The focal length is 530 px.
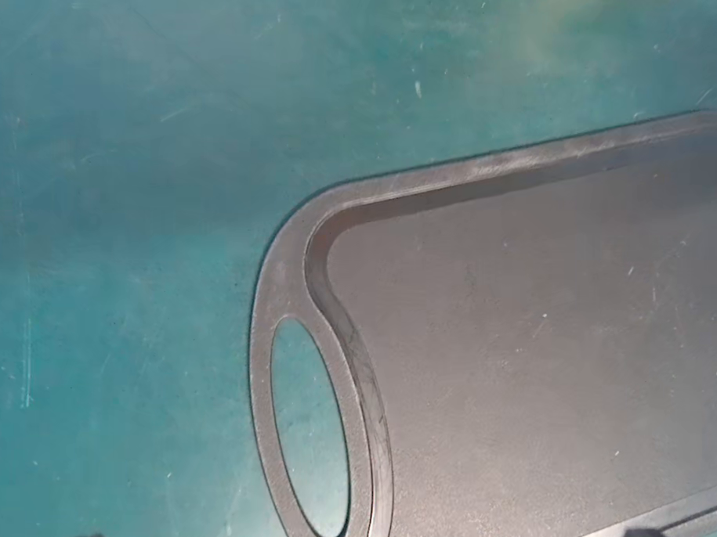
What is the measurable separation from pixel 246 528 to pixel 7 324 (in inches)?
5.27

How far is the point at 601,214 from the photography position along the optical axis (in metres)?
0.278

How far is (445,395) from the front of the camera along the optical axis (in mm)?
261

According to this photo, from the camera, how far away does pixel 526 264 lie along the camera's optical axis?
27.1 cm

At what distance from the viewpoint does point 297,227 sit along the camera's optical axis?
0.253 metres

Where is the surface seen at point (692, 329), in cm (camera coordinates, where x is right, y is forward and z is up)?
(18.1, 28.4, -3.0)

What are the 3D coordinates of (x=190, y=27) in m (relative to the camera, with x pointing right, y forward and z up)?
(-0.082, 0.250, 0.111)

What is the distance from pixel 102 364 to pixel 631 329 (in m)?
0.260

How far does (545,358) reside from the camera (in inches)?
10.64

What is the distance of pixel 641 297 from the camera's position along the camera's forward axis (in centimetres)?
28.0

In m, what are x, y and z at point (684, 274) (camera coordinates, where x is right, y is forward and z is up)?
(0.178, 0.285, -0.002)

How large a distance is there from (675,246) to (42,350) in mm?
318

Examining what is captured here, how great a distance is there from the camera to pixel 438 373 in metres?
0.261

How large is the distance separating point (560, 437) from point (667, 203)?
0.133 meters

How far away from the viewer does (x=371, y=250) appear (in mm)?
259

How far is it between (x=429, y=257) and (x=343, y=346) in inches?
2.31

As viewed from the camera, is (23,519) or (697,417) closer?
(23,519)

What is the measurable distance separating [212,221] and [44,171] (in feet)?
0.251

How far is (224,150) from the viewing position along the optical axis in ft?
0.822

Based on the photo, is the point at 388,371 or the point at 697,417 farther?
the point at 697,417
